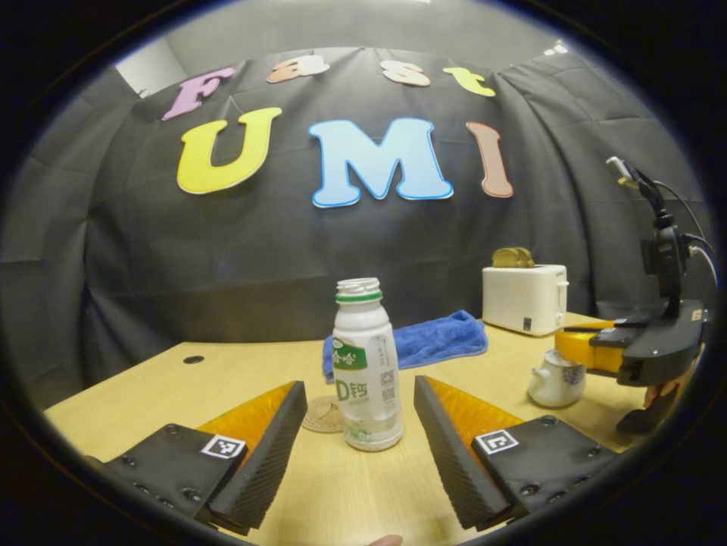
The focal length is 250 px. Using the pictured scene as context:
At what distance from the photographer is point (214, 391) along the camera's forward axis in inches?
12.42

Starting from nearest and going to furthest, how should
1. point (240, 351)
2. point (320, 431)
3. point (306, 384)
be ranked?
point (320, 431) → point (306, 384) → point (240, 351)

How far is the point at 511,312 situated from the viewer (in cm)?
52.0

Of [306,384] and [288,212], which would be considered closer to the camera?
[306,384]

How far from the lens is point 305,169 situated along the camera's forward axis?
56.7 centimetres

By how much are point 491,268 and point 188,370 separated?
2.676 feet

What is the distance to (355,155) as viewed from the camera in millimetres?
576

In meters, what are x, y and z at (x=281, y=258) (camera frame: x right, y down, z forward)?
(-0.199, -0.042, 0.564)

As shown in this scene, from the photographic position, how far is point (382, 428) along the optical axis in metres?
0.186

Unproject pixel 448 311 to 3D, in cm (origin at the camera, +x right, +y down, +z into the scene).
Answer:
(23.1, 11.6, 61.7)

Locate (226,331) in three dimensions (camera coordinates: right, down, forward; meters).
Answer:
(-0.363, 0.175, 0.554)

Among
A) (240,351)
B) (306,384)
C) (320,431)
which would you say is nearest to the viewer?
(320,431)

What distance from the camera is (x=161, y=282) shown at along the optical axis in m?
0.520

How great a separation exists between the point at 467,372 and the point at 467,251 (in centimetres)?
38.7

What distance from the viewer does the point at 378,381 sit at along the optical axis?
0.597 feet

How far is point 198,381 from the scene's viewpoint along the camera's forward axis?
347mm

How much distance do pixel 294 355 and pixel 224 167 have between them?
1.949 feet

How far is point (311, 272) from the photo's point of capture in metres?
0.574

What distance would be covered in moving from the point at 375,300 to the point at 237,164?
0.616 meters

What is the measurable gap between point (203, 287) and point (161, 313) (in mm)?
196

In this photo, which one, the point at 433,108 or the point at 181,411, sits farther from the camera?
the point at 433,108

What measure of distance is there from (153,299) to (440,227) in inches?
34.03

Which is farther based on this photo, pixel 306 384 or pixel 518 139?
pixel 518 139
